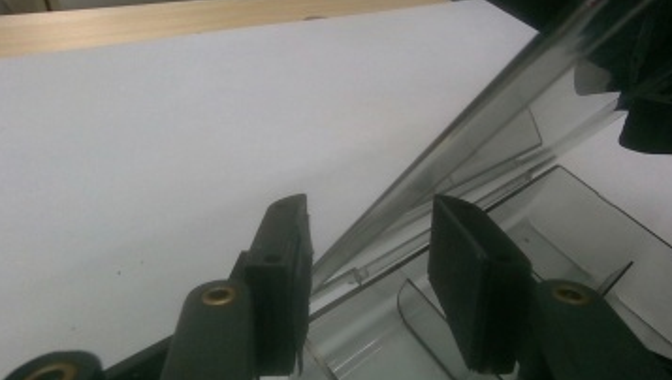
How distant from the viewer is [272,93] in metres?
0.29

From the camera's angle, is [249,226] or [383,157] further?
[383,157]

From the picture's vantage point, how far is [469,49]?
425 millimetres

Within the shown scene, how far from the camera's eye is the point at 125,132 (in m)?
0.23

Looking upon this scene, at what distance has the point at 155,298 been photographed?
0.17 metres

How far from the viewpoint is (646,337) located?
21.4 centimetres

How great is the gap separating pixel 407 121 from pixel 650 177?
0.672ft

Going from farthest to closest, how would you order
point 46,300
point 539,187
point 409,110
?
point 409,110
point 539,187
point 46,300

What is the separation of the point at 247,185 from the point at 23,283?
0.11m

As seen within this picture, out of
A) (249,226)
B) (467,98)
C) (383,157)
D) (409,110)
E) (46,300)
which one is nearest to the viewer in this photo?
(46,300)

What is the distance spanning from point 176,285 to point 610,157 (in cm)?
34.3

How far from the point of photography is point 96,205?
0.20m

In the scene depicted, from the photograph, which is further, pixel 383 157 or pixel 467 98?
pixel 467 98

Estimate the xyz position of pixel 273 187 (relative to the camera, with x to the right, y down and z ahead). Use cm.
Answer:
(-3.5, -0.1, 22.9)

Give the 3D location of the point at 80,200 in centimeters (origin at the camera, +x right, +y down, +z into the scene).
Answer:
(-12.5, 0.5, 19.5)

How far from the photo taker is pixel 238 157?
24.0cm

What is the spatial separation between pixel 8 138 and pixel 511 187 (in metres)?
0.26

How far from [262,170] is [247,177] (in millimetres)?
11

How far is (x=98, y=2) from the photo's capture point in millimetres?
1265

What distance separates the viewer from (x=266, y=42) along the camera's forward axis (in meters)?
0.34

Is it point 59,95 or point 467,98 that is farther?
point 467,98

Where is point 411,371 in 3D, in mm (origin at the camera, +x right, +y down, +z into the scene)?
(32, 77, 171)

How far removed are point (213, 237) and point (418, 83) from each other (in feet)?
0.76
